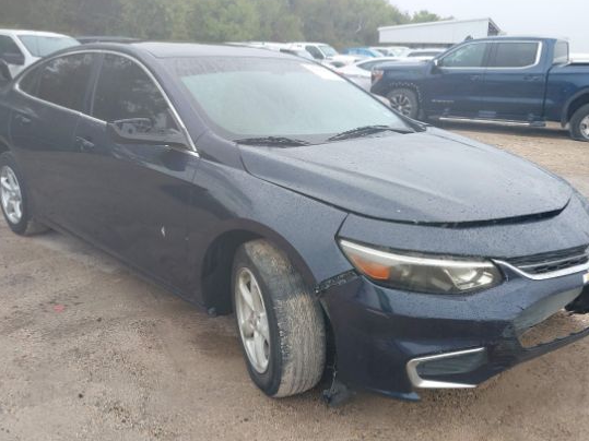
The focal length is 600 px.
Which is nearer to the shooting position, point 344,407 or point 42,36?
point 344,407

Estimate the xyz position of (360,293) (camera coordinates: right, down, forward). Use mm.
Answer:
(255, 283, 2311)

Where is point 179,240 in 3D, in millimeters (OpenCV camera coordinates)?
(-606, 107, 3146)

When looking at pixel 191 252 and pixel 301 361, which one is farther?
pixel 191 252

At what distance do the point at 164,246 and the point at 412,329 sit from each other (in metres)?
1.57

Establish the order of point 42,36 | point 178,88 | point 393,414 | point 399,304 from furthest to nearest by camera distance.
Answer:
point 42,36
point 178,88
point 393,414
point 399,304

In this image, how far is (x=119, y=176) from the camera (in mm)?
3520

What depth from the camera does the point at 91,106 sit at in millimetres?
3877

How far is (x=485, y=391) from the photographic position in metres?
2.85

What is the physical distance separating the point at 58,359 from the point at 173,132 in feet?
4.47

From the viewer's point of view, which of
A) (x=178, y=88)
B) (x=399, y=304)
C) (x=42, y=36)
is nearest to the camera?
(x=399, y=304)

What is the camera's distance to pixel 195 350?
10.8ft

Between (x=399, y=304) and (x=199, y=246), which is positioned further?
(x=199, y=246)

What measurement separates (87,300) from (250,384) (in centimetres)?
151

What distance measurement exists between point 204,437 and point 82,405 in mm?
654

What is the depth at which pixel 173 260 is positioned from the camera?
128 inches

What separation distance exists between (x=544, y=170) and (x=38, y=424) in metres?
2.83

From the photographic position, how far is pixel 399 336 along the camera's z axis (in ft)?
7.48

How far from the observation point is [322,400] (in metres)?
2.79

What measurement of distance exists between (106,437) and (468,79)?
10.1 metres

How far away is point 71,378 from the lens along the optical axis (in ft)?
9.89

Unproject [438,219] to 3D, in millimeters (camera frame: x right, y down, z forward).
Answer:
(572, -2, 2361)

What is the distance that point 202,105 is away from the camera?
3202mm
